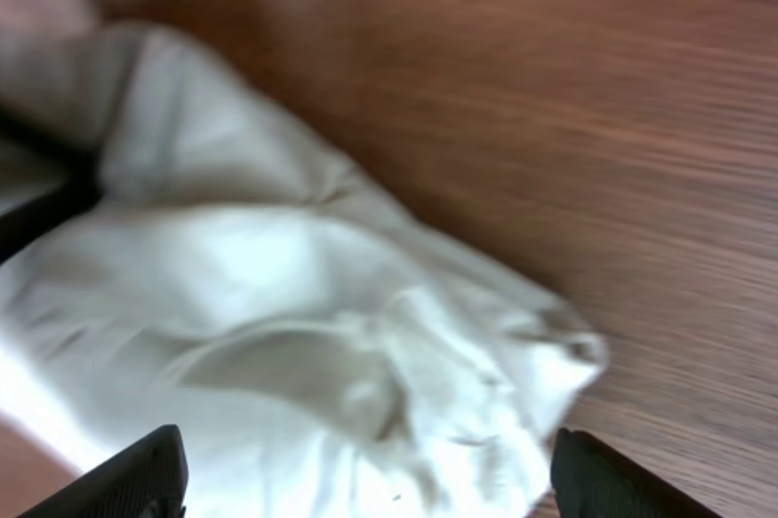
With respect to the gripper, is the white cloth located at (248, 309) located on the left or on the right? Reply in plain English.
To line up with the white cloth, the gripper must shift left.

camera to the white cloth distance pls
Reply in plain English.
Looking through the camera, the white cloth is about 16.2 cm away.

